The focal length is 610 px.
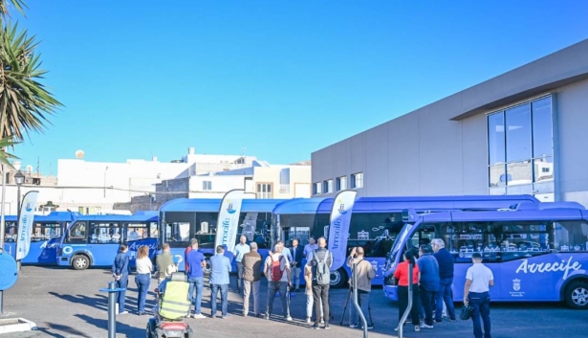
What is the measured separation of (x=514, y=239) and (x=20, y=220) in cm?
1471

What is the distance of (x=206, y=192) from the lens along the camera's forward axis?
58.9 m

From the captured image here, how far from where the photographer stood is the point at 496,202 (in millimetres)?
20445

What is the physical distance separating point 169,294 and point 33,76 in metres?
8.80

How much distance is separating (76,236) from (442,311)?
19.1 meters

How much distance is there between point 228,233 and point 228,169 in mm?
60429

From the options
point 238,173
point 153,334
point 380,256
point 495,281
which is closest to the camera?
point 153,334

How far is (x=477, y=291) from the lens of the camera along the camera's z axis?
36.0ft

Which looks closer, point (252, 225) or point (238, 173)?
point (252, 225)

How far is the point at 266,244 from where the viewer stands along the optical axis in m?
23.5

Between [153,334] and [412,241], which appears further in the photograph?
[412,241]

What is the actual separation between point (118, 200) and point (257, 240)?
5222 cm

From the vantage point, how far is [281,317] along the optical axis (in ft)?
45.5

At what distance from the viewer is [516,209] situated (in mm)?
17183

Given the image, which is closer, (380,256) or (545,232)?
(545,232)

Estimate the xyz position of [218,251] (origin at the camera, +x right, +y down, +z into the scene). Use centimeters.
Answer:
(-168, 183, 1340)

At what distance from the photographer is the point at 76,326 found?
1173cm

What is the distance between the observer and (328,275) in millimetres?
12235

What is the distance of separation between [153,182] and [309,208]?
59080mm

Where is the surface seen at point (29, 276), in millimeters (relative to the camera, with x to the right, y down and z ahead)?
(-10320, 4173, 23162)

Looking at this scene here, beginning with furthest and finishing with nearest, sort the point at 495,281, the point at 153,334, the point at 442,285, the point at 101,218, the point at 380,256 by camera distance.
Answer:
1. the point at 101,218
2. the point at 380,256
3. the point at 495,281
4. the point at 442,285
5. the point at 153,334

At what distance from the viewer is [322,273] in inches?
482

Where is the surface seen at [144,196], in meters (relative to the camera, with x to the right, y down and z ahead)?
(-15.94, 2.97, 64.24)
